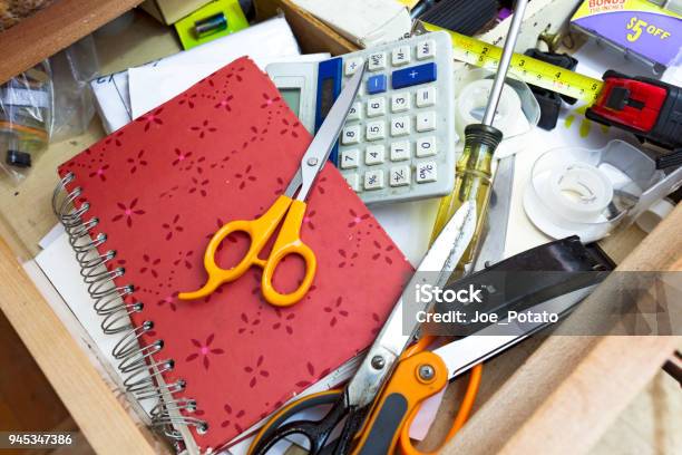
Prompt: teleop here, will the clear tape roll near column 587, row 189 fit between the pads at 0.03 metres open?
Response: nope

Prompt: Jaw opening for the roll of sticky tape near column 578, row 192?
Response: 0.04 metres

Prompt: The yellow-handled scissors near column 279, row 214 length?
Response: 0.16 metres

